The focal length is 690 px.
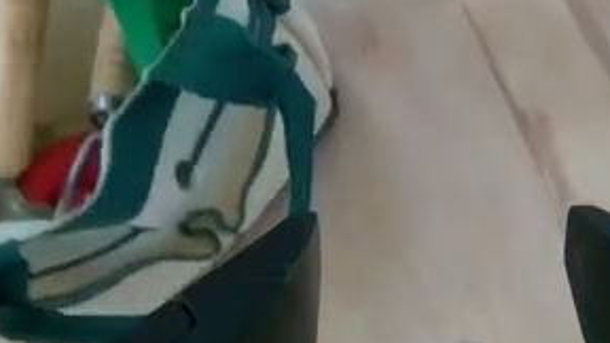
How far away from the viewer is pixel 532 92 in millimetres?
311

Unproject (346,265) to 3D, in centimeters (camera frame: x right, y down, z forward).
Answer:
(1.9, 4.2, 31.2)

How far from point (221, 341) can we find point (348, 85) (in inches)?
11.33

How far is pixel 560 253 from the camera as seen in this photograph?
0.281 m

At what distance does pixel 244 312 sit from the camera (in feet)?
0.241

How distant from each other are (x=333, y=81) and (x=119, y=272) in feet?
0.523

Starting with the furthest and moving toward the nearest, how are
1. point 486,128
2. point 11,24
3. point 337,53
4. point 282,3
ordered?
point 337,53, point 486,128, point 11,24, point 282,3

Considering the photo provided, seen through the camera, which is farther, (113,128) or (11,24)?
(11,24)

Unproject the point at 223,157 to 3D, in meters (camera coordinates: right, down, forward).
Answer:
(-0.027, -0.005, 0.236)

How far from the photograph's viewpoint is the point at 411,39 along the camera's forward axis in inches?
13.59

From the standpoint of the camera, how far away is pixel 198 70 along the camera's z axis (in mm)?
210

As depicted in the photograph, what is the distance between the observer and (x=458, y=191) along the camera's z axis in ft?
1.004

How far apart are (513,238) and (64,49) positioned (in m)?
0.209

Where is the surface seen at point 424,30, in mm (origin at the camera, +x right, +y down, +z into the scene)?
(62, -72, 345)

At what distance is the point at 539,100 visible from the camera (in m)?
0.308

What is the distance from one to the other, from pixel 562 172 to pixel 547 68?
0.053 m

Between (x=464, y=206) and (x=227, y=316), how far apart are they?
0.243 metres

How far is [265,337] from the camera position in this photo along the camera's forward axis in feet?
0.246

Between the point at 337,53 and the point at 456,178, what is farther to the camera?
the point at 337,53

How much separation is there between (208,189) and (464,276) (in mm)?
121

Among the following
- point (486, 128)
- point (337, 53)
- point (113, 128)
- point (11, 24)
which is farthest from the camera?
point (337, 53)

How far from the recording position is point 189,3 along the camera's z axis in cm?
22.1

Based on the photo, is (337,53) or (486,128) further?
(337,53)
